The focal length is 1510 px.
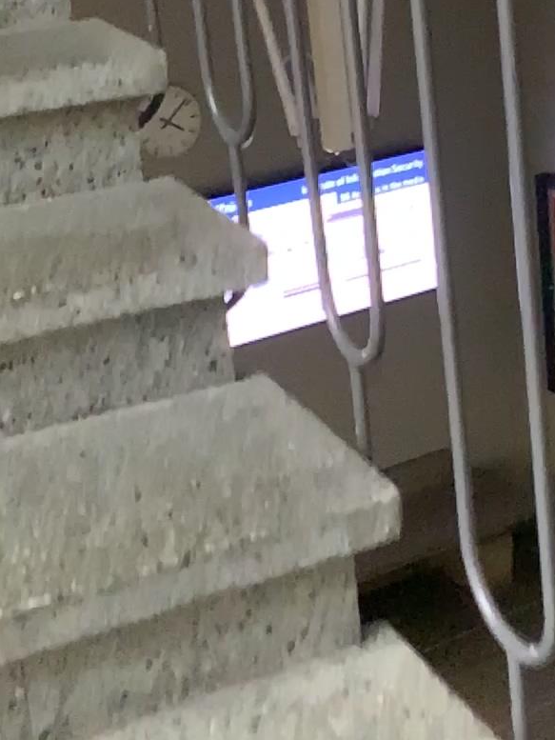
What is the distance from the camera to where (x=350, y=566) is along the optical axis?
1.42 metres

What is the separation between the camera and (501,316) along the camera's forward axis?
1.16 metres

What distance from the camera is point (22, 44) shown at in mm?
1902

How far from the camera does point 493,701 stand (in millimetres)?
1342

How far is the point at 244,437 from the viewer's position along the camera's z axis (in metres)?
1.50

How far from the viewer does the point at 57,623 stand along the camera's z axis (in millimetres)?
1294

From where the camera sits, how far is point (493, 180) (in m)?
1.14

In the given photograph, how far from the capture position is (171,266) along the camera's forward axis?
5.14 ft

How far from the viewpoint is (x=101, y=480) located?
1442 millimetres
